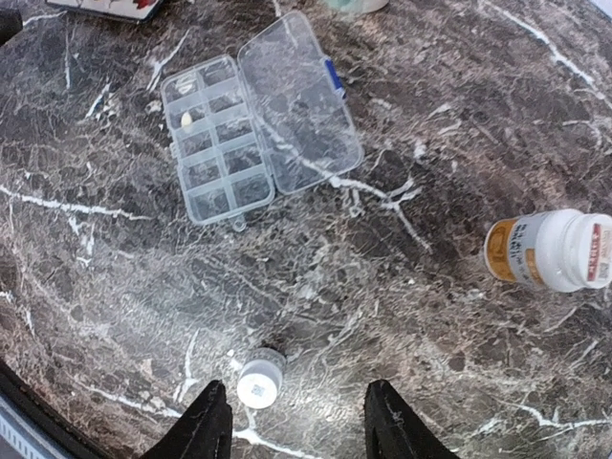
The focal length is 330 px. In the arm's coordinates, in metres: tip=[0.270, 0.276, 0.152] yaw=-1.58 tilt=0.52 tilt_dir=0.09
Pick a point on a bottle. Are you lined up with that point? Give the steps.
Bottle: at (557, 251)
Where the gripper would land: (309, 315)
Error right in the image ≈ 0.139 m
Error up in the image ≈ 0.043 m
Image right, in the arm's axes = (cos(yaw), sin(yaw)) = (cos(-1.58), sin(-1.58)) = (-0.009, -1.000)
Image up, in the arm's axes = (-sin(yaw), cos(yaw)) = (1.000, -0.009)
Move = error right * image right + error up * image up = 0.139 * (-0.009, -1.000) + 0.043 * (1.000, -0.009) = (0.042, -0.139) m
New position = tip + move = (0.270, 0.276) + (0.042, -0.139) = (0.312, 0.137) m
Length of the move = sqrt(0.042^2 + (-0.139)^2) = 0.145 m
Lined up (within 0.02 m)? 0.145 >= 0.02, so no
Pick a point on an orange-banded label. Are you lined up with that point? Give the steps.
Orange-banded label: at (498, 260)
Where the gripper would land: (309, 315)
Error right in the image ≈ 0.137 m
Error up in the image ≈ 0.037 m
Image right, in the arm's axes = (cos(yaw), sin(yaw)) = (cos(-1.58), sin(-1.58)) = (-0.009, -1.000)
Image up, in the arm's axes = (-sin(yaw), cos(yaw)) = (1.000, -0.009)
Move = error right * image right + error up * image up = 0.137 * (-0.009, -1.000) + 0.037 * (1.000, -0.009) = (0.036, -0.137) m
New position = tip + move = (0.270, 0.276) + (0.036, -0.137) = (0.306, 0.139) m
Length of the move = sqrt(0.036^2 + (-0.137)^2) = 0.142 m
Lined up (within 0.02 m)? 0.142 >= 0.02, so no
